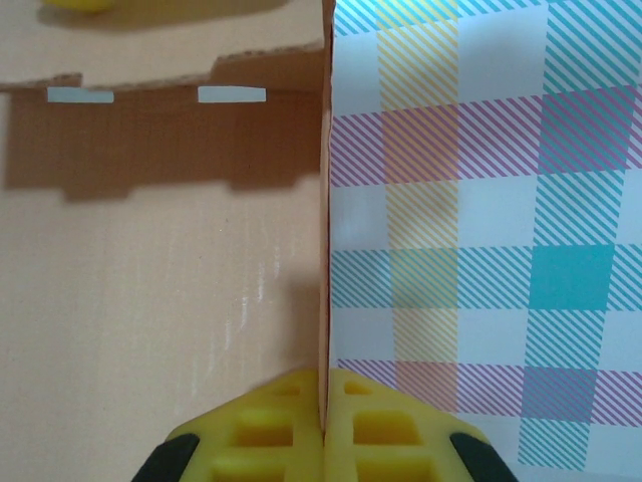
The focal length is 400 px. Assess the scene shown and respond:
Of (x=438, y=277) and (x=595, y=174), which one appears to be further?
(x=438, y=277)

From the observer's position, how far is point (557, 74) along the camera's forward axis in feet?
1.366

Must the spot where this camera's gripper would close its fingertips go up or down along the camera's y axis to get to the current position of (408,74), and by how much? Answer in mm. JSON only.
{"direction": "up", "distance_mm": 226}

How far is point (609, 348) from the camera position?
0.500 metres

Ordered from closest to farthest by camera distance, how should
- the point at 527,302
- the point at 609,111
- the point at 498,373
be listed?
the point at 609,111
the point at 527,302
the point at 498,373

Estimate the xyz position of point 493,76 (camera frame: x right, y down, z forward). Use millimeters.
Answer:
(194, -182, 430)

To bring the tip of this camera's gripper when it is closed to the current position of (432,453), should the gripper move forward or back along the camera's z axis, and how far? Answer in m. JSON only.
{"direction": "back", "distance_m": 0.032}

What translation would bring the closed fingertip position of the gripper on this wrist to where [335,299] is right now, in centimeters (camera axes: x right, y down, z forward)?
(2.6, 4.7, 47.2)

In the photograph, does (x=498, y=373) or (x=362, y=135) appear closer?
(x=362, y=135)

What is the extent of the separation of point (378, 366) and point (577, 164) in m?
0.369

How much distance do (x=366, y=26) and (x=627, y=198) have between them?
0.352 m

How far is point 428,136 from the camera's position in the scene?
46.5 cm

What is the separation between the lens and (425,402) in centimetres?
59.1

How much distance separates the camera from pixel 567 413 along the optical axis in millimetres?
544

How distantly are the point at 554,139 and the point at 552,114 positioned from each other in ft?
0.087

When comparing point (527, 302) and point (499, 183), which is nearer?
point (499, 183)

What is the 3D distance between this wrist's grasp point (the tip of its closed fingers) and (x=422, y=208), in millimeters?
431

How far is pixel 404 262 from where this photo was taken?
52.4 centimetres

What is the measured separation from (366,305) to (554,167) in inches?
11.36

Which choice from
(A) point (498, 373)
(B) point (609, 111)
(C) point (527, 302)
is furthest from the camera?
(A) point (498, 373)

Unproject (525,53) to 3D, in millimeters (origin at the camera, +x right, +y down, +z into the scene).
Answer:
(223, -201, 417)

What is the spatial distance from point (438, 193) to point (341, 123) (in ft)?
0.483

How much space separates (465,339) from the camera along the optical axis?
0.541 metres

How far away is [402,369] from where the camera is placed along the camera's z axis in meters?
0.580

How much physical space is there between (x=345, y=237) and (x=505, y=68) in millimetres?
268

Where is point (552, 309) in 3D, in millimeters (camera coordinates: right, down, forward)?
(302, 86, 500)

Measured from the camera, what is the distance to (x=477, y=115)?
1.464 ft
